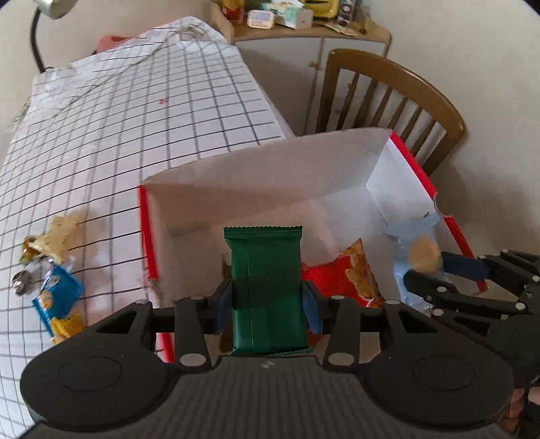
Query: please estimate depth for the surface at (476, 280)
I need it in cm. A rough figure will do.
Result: About 15 centimetres
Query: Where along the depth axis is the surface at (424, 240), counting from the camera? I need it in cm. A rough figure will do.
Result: About 18 centimetres
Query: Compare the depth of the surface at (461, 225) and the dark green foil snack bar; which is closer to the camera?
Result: The dark green foil snack bar
